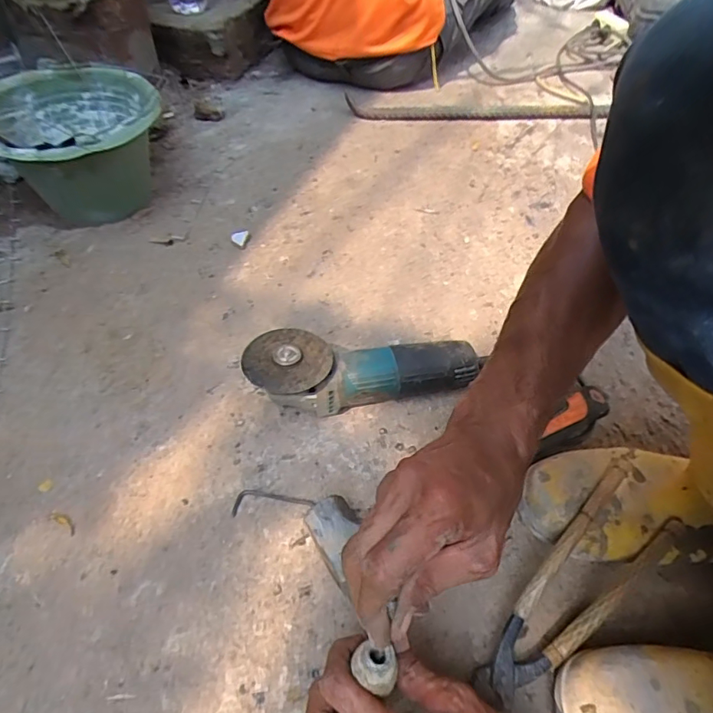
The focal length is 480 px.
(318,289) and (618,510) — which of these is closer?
(618,510)

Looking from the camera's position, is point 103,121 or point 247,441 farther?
point 103,121

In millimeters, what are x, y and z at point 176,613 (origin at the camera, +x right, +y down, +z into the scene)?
(-162, 232, 437)

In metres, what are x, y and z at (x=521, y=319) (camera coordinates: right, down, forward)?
(0.125, -0.028, 0.366)

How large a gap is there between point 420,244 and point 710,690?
0.629 metres

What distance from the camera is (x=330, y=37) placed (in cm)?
111.5

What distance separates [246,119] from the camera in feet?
3.515

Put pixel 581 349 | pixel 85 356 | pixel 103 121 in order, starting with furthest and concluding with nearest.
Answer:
pixel 103 121 > pixel 85 356 > pixel 581 349

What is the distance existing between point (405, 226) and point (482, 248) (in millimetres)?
134

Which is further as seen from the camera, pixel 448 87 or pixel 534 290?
pixel 448 87

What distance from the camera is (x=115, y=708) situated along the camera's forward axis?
1.290 ft

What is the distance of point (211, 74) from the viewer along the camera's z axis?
1.160 meters

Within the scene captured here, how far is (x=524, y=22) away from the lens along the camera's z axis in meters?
1.613

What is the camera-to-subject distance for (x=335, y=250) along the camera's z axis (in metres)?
0.776

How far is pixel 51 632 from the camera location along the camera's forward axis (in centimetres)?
42.8

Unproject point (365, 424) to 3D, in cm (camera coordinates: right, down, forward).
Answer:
(1.0, 8.0, 57.3)

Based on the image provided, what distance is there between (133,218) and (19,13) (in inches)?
19.37

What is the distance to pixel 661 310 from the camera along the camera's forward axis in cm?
23.5

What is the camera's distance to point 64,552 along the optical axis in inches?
18.54

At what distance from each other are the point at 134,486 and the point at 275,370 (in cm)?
19.6

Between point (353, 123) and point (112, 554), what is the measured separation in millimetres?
969

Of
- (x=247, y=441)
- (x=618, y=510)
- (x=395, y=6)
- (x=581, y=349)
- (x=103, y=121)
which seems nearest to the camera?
(x=581, y=349)

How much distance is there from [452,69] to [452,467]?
1331 mm
